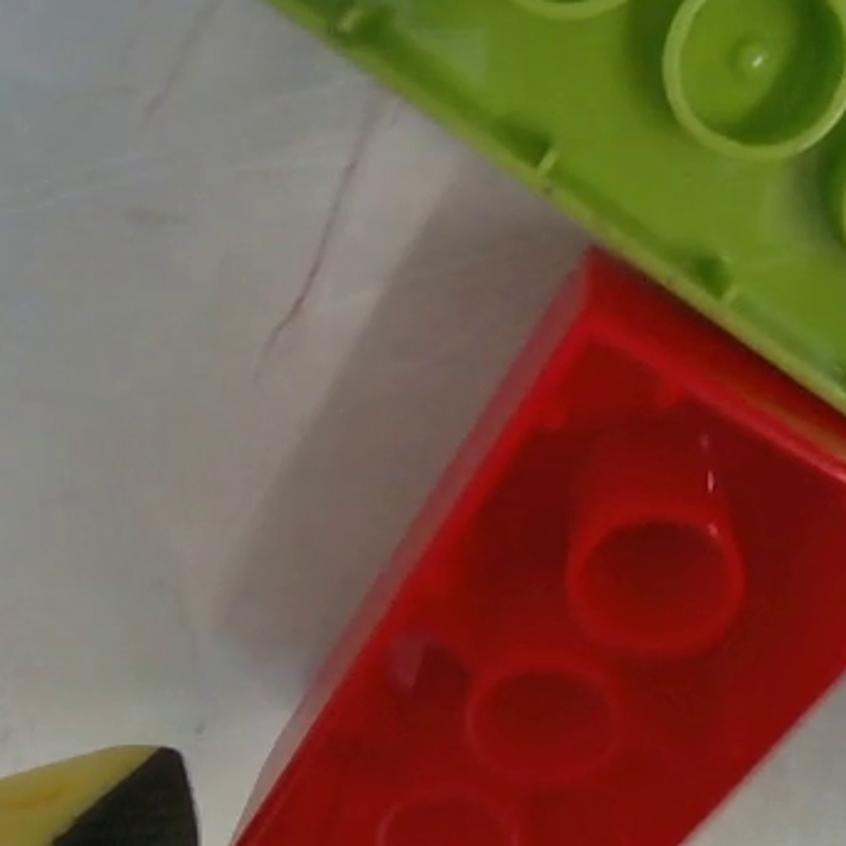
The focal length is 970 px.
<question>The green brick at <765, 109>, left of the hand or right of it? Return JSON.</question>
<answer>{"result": "right"}</answer>
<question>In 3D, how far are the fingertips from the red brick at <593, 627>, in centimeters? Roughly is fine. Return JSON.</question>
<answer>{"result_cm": 3}</answer>
